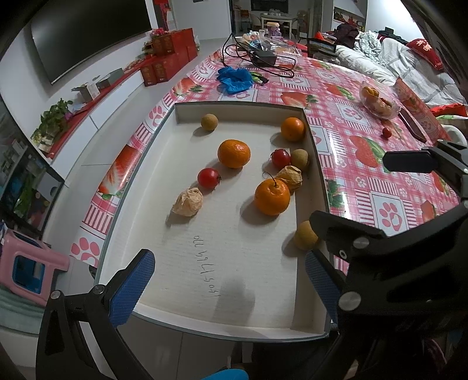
If x-coordinates increased from the right edge toward the left edge, would the red tomato at (208,178) have a lower x-coordinate than the small yellow fruit at (304,239)?
A. no
B. yes

A

With image rows numbered from the top starting at zero, is the row number of the red tomato at (208,178) smaller than that of the small yellow fruit at (304,239)?
A. no
B. yes

B

In a mirror-image copy of this photo, is the small yellow fruit at (304,239) to the right or left of the red tomato at (208,178)?
A. right
B. left

B

